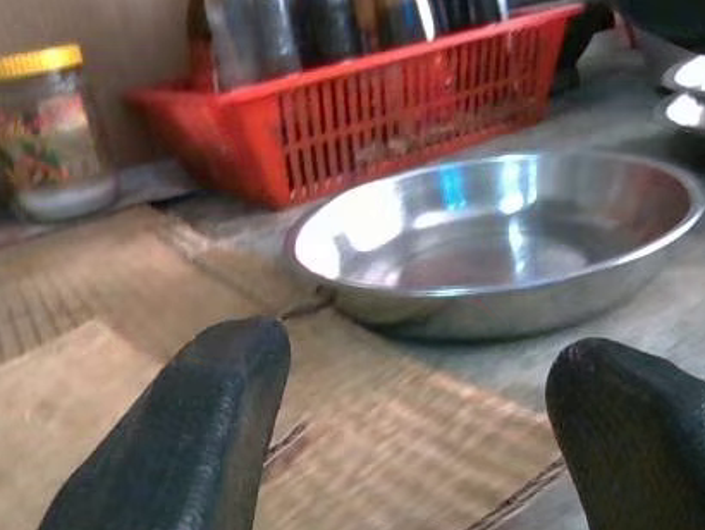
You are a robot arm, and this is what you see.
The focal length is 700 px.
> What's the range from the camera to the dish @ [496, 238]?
32 cm
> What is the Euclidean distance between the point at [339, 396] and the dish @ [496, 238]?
14 cm
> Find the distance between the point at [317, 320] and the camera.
27 cm
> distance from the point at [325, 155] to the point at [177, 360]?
38 cm
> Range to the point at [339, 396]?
22 cm
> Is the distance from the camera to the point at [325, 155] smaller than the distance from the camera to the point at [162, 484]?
no
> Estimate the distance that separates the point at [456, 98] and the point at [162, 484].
46 cm
